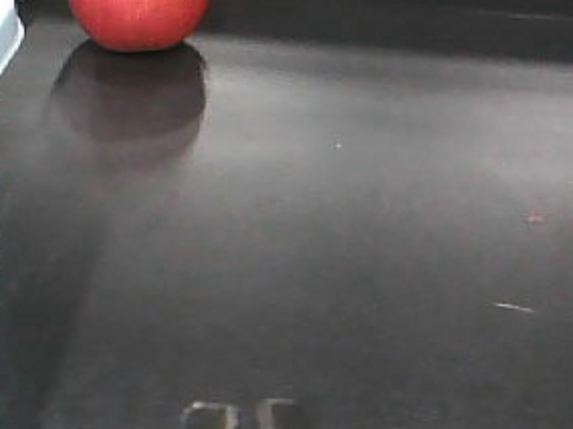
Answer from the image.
Operator: Next: depth of the spot at pixel x=392, y=162 minus depth of the spot at pixel x=95, y=385. Report lengths in centimetres.
Robot: approximately 17.3 cm
Operator: The spot at pixel x=360, y=357 — depth? Report lengths in centimetres.
Robot: approximately 46.0 cm
Operator: Quick one: the spot at pixel x=192, y=109 nearer the lens than the spot at pixel x=428, y=220?
Robot: no
Operator: Estimate depth: the spot at pixel x=529, y=280. Report lengths in centimetres.
Robot: approximately 51.4 cm
Operator: How long would a straight line from the spot at pixel x=392, y=162 to the spot at pixel x=95, y=385 be? Report lengths in centimetres.
Robot: approximately 25.1 cm
Operator: What's the depth of the spot at pixel x=21, y=109 in this frame? Report lengths in centimetres.
Robot: approximately 62.2 cm
